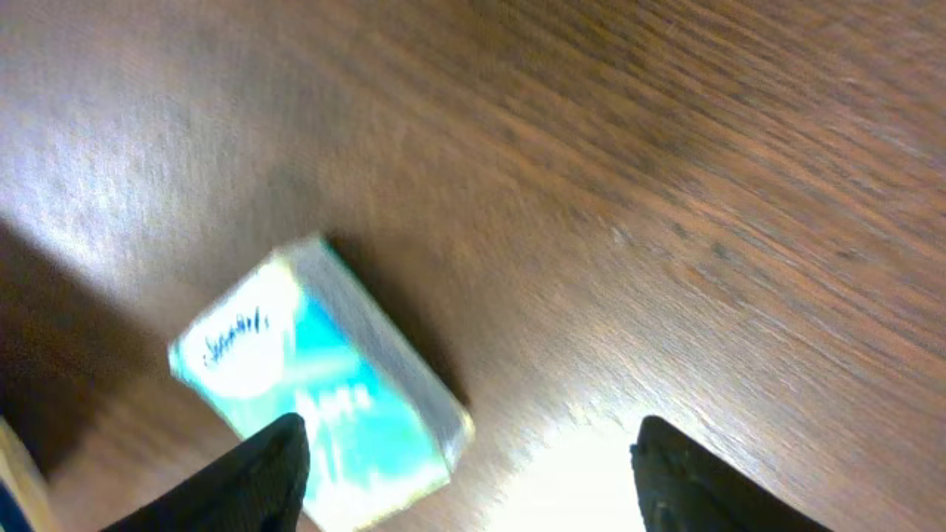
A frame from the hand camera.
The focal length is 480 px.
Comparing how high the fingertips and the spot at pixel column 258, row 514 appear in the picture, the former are higher.
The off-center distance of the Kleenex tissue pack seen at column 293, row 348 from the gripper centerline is 4.5 cm to the left.
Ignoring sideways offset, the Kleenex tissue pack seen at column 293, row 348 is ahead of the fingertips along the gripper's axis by 3.0 cm.
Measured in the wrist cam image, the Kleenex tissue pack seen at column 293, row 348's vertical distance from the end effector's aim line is 0.1 cm up.
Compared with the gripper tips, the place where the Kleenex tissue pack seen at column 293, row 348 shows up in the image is higher.
